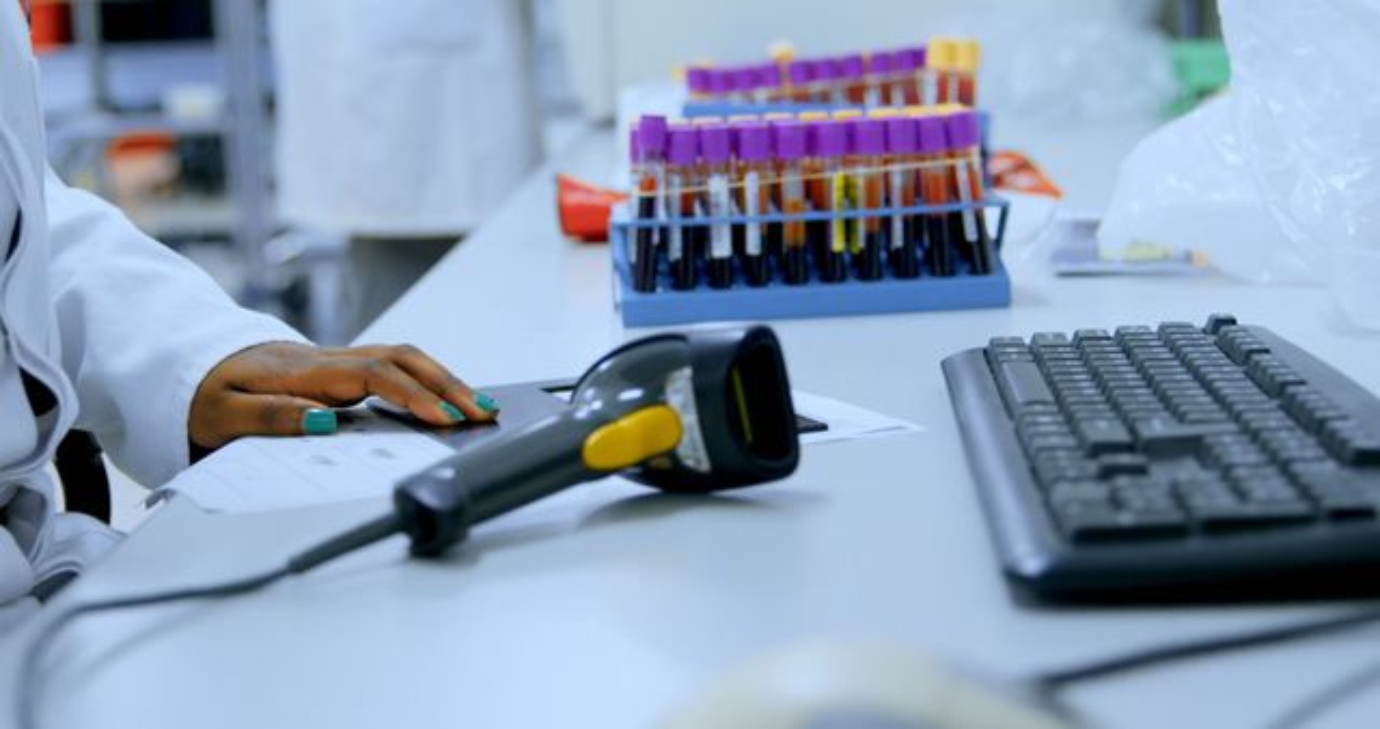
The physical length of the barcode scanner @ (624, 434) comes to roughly 0.16 metres.
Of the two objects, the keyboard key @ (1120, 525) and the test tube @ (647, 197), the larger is the test tube.
